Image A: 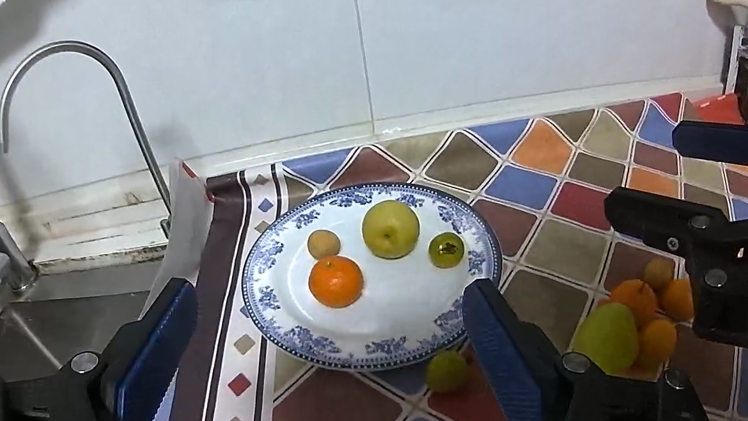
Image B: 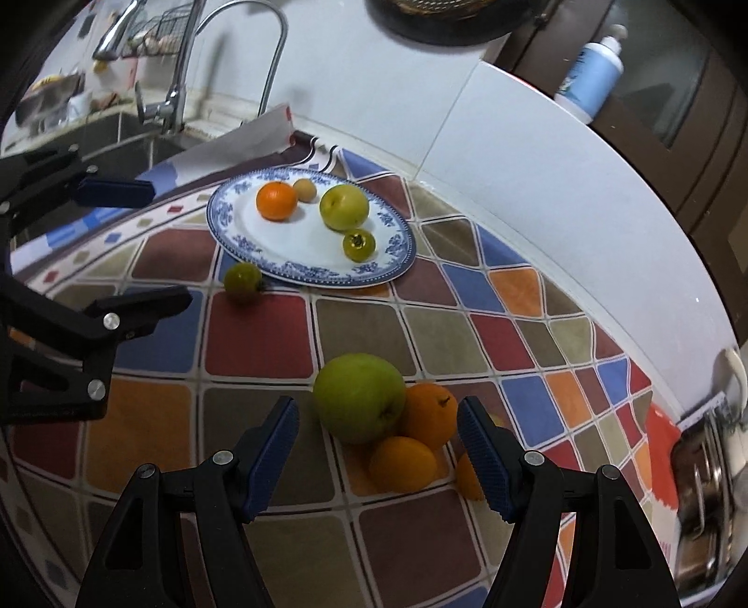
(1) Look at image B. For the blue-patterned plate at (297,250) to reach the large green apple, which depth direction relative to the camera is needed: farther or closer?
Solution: Closer.
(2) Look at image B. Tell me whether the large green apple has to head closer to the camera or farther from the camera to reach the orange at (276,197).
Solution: Farther.
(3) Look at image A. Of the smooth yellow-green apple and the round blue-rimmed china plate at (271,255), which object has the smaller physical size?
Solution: The smooth yellow-green apple.
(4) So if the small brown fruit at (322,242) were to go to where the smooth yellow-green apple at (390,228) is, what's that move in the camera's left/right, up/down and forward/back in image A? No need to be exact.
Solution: 57 mm to the right, then 16 mm up, then 27 mm back.
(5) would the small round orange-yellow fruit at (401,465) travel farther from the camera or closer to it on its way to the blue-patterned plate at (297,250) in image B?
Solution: Farther.
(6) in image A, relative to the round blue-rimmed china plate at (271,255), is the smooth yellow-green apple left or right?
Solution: Right.
